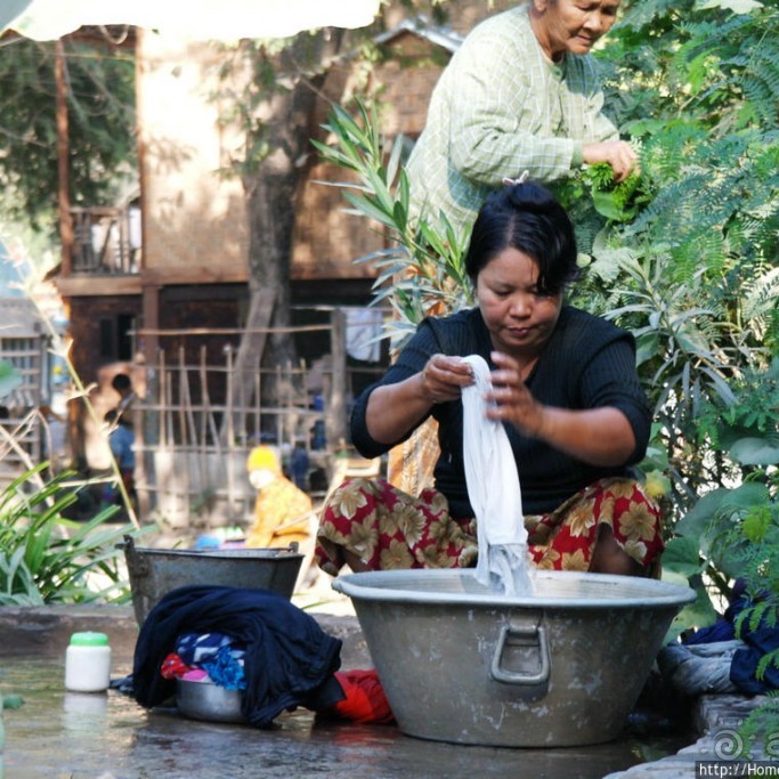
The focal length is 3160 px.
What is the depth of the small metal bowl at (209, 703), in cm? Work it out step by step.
Endpoints: (175, 699), (241, 704)
True size ≈ 16.0 cm
Size in pixels = √((241 - 175)² + (704 - 699)²) = 66 px
Distance from the camera = focal length × true size / size in pixels = 3160 × 16.0 / 66 = 766.1 cm
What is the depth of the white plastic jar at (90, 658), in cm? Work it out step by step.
Endpoints: (87, 631), (87, 693)
True size ≈ 16.8 cm
Size in pixels = 693 - 631 = 62 px
Distance from the camera = focal length × true size / size in pixels = 3160 × 16.8 / 62 = 856.3 cm
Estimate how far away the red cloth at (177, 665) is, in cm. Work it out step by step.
Endpoints: (162, 677), (181, 657)
True size ≈ 6.6 cm
Size in pixels = √((181 - 162)² + (677 - 657)²) = 28 px
Distance from the camera = focal length × true size / size in pixels = 3160 × 6.6 / 28 = 744.9 cm
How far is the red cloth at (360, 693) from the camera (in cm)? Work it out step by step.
Endpoints: (334, 707), (390, 707)
True size ≈ 13.7 cm
Size in pixels = 390 - 334 = 56 px
Distance from the camera = focal length × true size / size in pixels = 3160 × 13.7 / 56 = 773.1 cm
